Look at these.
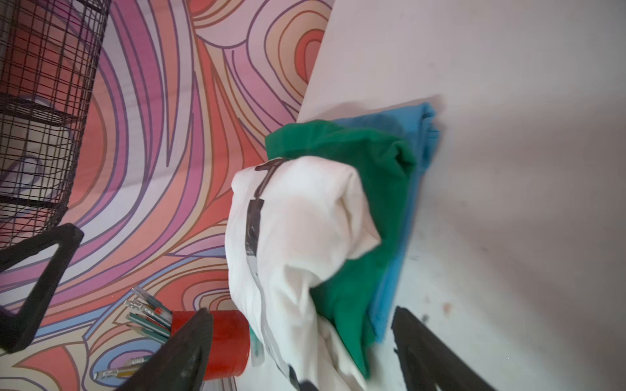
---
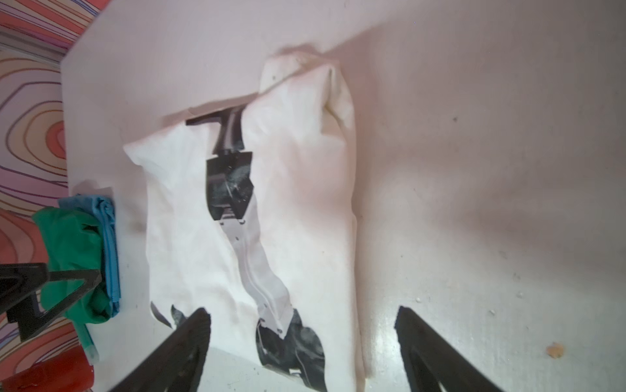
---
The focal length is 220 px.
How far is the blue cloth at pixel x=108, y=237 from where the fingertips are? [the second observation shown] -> 43.3 centimeters
